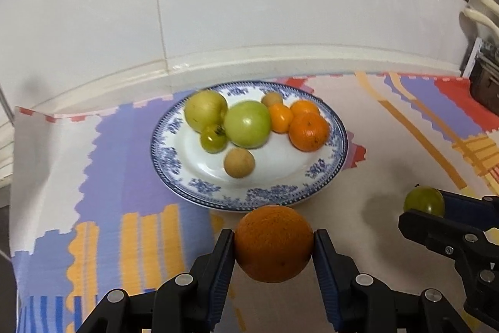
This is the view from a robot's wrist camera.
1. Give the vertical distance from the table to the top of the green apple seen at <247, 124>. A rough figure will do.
5 centimeters.
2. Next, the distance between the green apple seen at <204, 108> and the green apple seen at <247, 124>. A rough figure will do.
5 centimeters.
